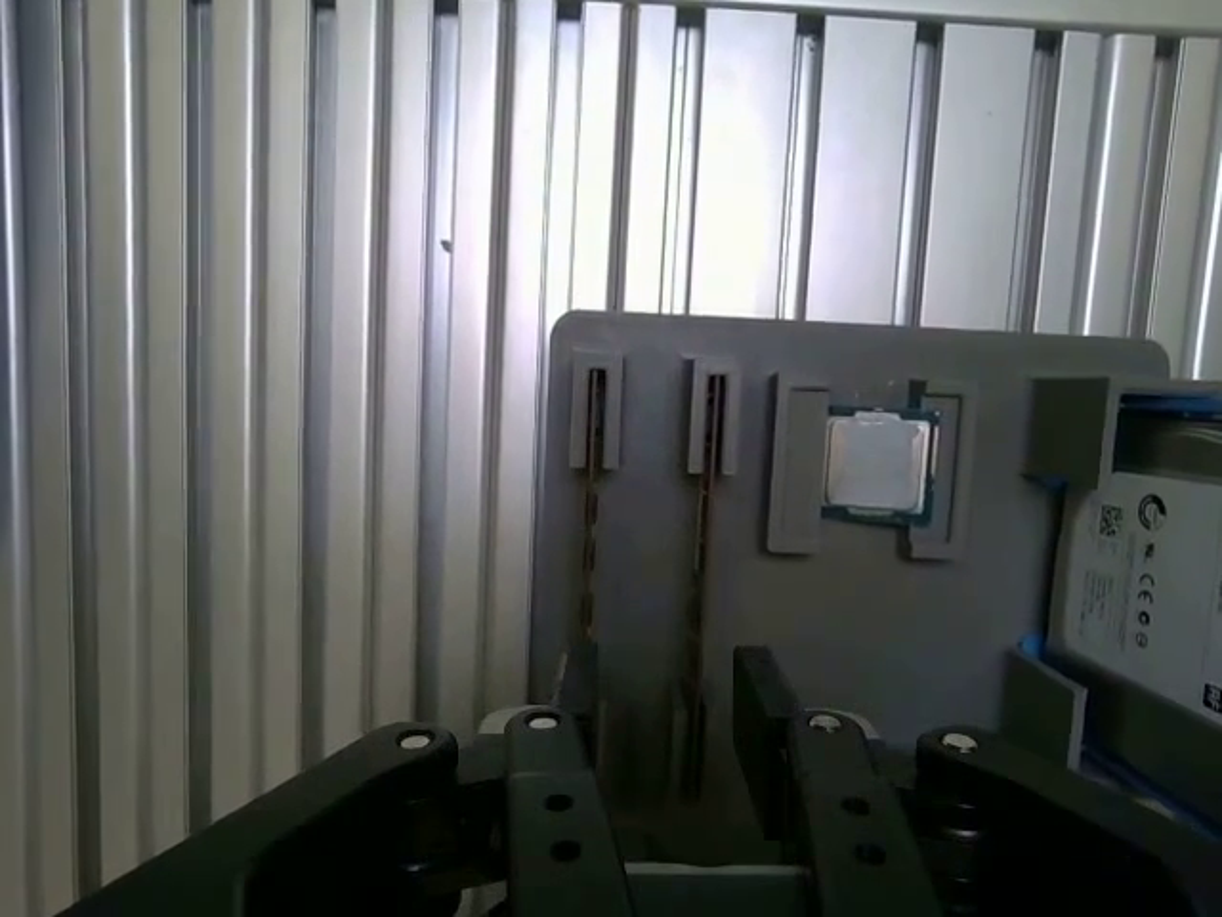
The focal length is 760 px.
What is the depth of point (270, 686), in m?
0.264
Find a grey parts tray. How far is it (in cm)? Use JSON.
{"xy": [888, 621], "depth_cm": 25.5}
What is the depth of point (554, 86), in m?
0.245
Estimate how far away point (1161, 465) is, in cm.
20.4
